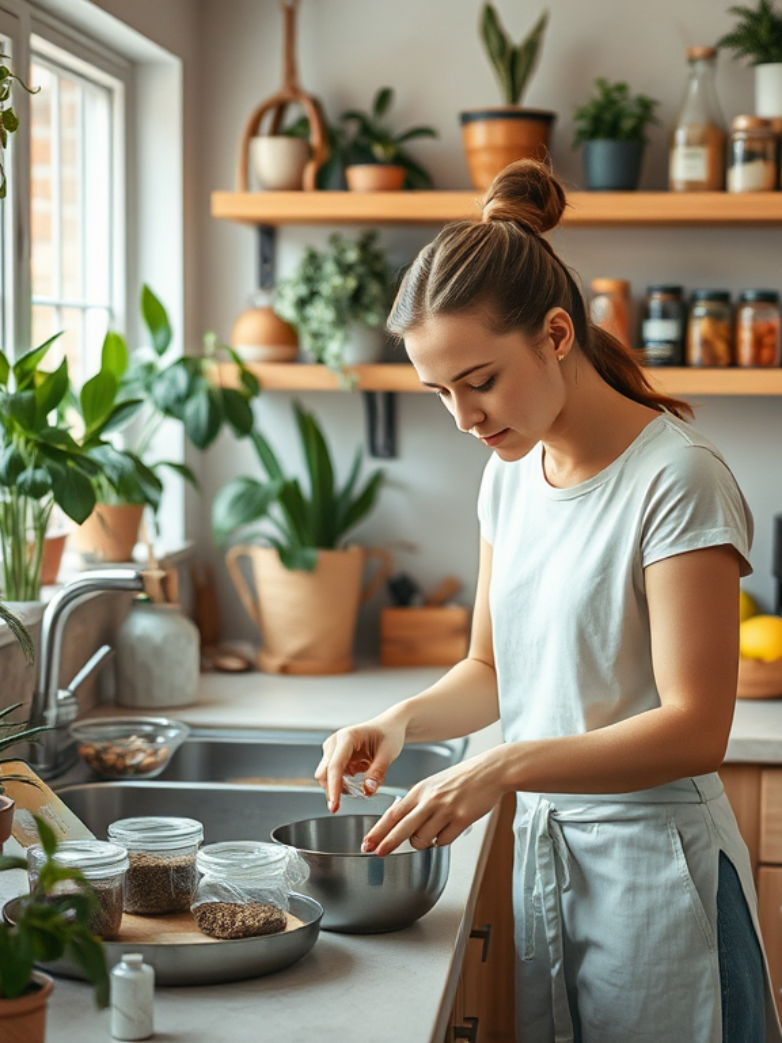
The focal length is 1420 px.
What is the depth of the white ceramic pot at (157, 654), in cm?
257.2
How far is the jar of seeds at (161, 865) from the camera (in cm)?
145.8
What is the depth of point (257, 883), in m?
1.43
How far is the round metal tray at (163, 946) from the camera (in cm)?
131.0
